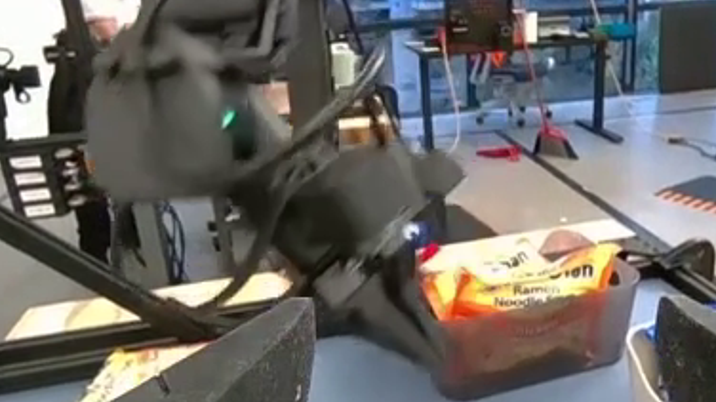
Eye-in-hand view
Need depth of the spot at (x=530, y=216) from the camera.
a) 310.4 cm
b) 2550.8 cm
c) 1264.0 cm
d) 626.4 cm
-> a) 310.4 cm
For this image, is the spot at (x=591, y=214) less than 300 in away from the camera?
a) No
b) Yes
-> b) Yes
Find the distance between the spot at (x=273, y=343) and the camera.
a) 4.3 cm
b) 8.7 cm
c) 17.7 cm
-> b) 8.7 cm
